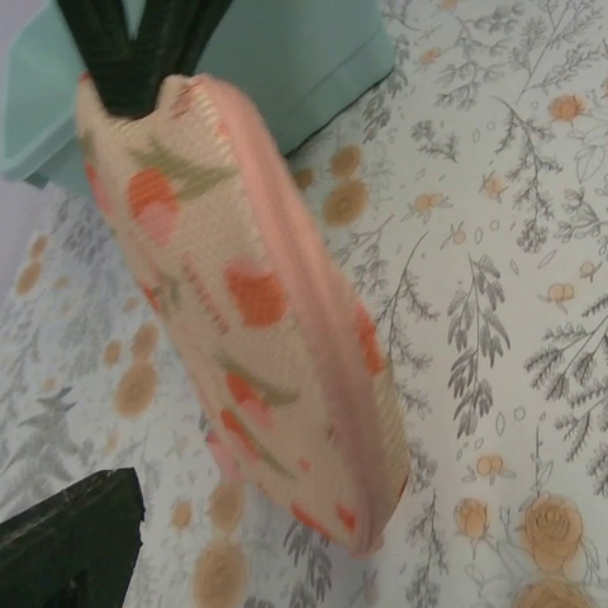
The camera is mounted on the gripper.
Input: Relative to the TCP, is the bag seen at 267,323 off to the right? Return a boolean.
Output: False
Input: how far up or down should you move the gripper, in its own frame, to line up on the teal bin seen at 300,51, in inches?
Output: Up by 2.7 in
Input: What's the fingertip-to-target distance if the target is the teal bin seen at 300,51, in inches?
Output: 14.1 in
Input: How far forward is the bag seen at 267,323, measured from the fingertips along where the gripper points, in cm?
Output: 5.3 cm
